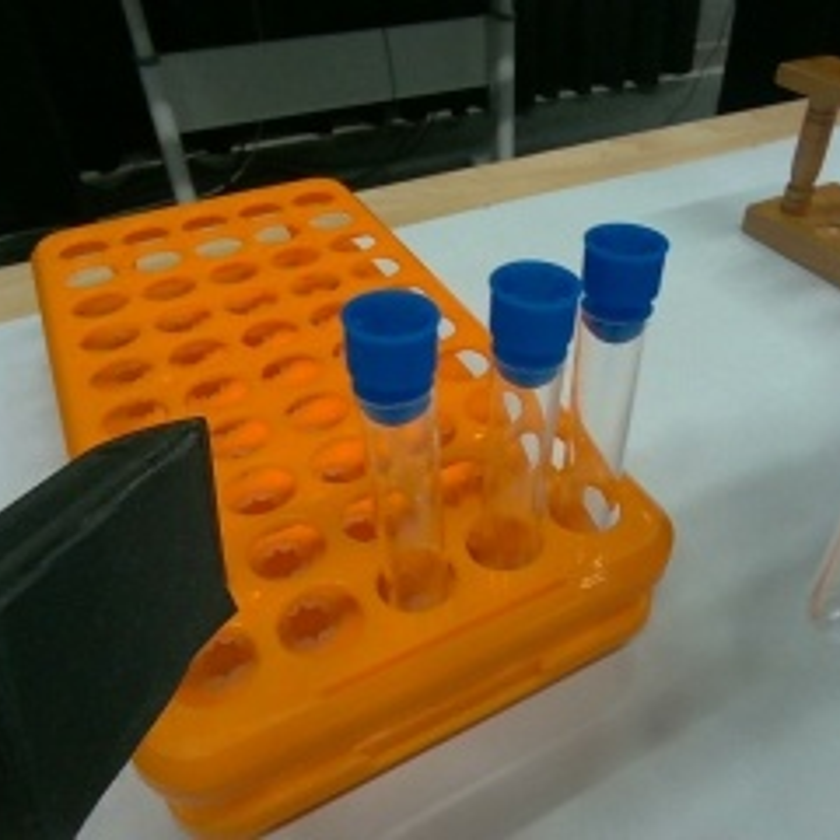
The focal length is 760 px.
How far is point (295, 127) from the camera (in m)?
2.079
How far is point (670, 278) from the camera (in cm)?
36.8
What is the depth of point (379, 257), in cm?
28.3
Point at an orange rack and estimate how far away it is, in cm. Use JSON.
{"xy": [194, 292], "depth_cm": 26.1}
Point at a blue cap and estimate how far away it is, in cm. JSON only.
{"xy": [390, 316], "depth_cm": 12.7}
